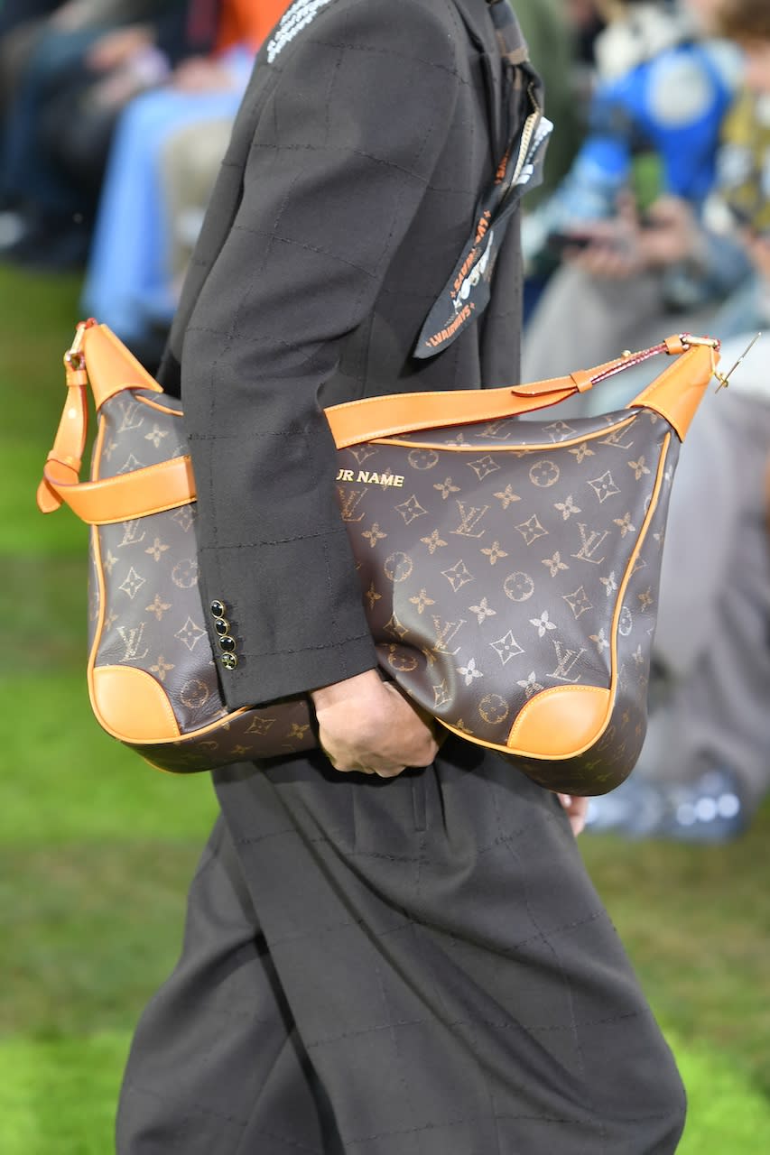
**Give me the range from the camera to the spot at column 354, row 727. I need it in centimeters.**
Estimated at 195.3 centimeters.

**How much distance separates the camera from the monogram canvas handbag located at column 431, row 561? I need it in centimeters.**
Depth: 193.4 centimeters.

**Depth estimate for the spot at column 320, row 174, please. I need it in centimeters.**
Approximately 189.4 centimeters.

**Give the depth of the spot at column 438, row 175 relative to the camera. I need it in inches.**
I'd say 77.6 inches.

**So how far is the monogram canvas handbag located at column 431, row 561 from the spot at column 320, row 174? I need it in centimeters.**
About 31.3 centimeters.

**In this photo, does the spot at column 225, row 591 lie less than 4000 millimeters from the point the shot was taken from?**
yes

